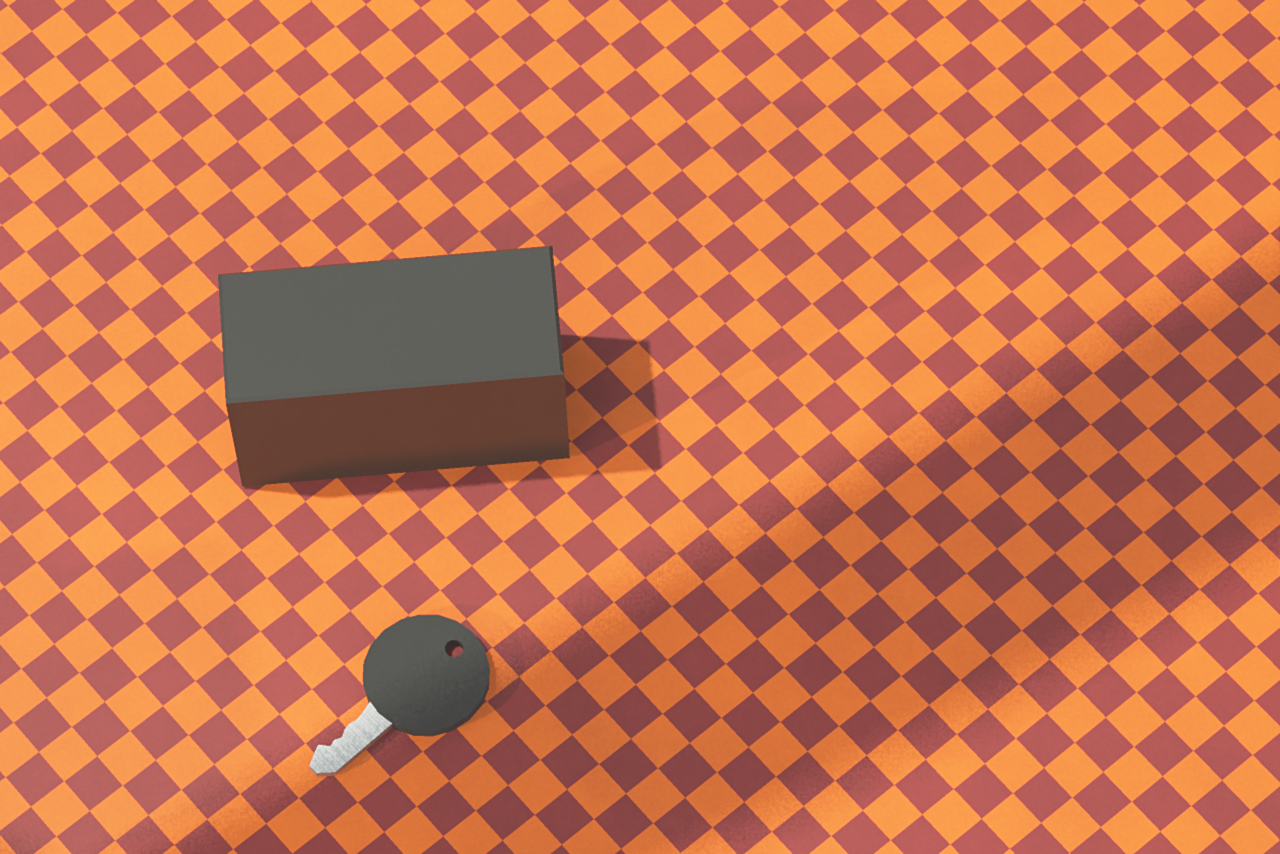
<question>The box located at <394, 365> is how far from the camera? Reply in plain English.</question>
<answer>The z-distance from the camera to the box located at <394, 365> is 1093 millimeters.</answer>
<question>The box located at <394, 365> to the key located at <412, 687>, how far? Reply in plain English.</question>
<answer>The key located at <412, 687> lies at a distance from the box located at <394, 365> of about 69 millimeters.</answer>
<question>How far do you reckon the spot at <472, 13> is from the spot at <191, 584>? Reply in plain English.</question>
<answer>Between the spot at <472, 13> and the spot at <191, 584>, the distance is 154 millimeters.</answer>
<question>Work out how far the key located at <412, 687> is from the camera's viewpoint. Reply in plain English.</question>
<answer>The camera's distance to the key located at <412, 687> comes out to 1104 millimeters.</answer>
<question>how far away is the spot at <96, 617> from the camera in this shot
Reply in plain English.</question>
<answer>The range from the camera to the spot at <96, 617> is 1115 millimeters.</answer>
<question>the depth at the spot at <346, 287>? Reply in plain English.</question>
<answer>In this image, the depth of the spot at <346, 287> is roughly 1101 millimeters.</answer>
